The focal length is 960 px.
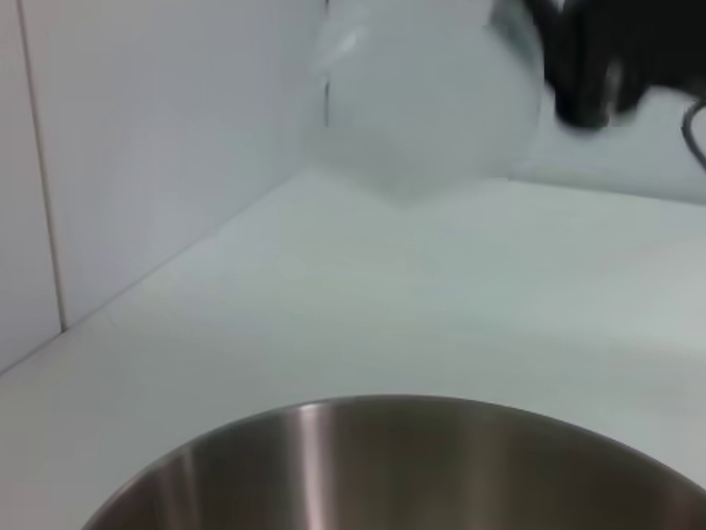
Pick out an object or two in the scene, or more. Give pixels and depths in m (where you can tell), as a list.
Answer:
- clear grain cup [424,91]
- bowl [321,513]: 0.380 m

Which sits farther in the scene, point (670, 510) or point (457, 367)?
point (457, 367)

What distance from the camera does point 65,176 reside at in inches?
22.21

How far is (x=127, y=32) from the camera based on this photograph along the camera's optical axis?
1.946ft

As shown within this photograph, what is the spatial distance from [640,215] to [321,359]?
346 mm

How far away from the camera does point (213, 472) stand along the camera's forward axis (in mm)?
348

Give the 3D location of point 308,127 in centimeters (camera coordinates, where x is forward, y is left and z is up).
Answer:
(88.2, 4.0, 12.5)

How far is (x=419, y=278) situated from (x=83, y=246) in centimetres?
23.3

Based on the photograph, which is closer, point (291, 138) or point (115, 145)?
point (115, 145)

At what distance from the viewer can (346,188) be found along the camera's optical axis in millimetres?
850

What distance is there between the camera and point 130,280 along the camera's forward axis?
654mm

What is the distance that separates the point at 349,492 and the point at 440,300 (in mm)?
283

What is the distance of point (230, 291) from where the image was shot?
0.658 metres

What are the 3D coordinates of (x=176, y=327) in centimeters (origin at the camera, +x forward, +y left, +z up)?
(60.8, 11.2, -4.0)

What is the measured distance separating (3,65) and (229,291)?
22.2 centimetres

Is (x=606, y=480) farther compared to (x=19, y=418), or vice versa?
(x=19, y=418)

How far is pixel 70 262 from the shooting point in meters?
0.587

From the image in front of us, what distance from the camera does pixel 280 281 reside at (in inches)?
26.48
